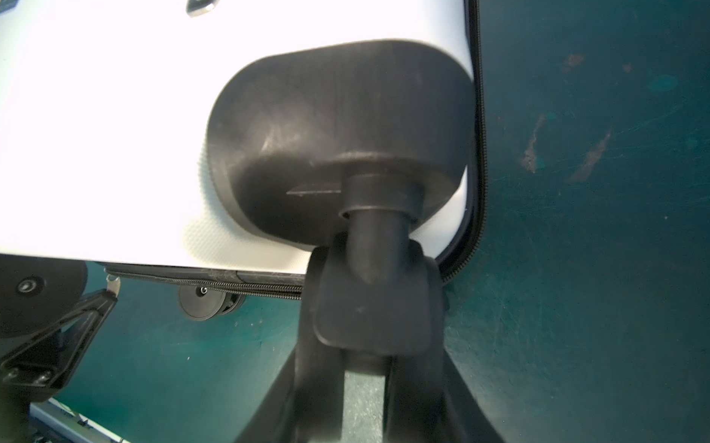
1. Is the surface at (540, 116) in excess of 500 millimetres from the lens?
Nope.
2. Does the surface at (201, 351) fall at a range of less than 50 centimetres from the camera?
Yep.
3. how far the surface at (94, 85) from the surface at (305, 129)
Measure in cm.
10.4 centimetres.
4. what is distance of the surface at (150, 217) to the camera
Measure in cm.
9.9 centimetres.
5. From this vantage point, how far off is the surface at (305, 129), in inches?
2.4 inches.
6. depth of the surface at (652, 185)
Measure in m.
0.202 metres.
